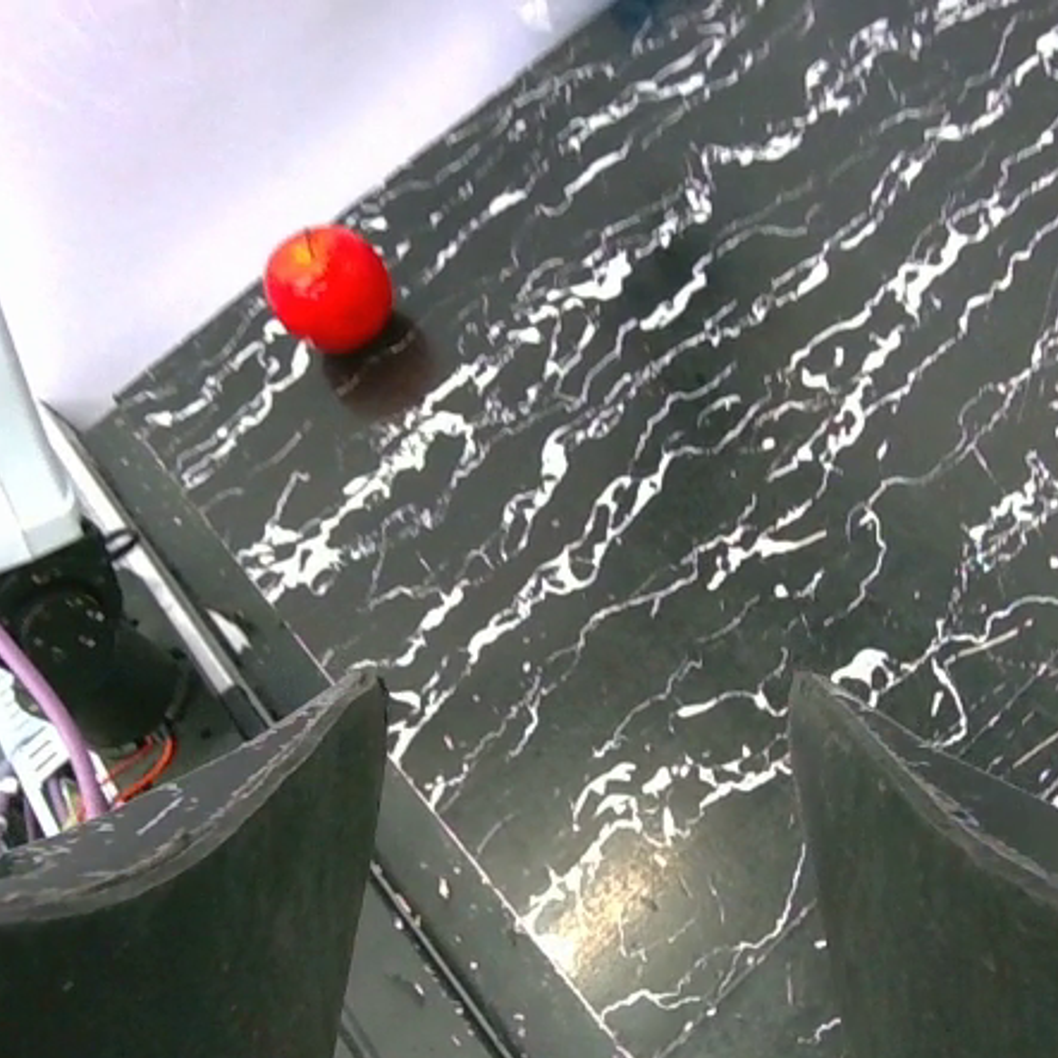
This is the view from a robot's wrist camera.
| camera depth of the red apple at <323, 275> (m) | 0.579 |
| the red apple at <323, 275> width estimate (m) | 0.076 |
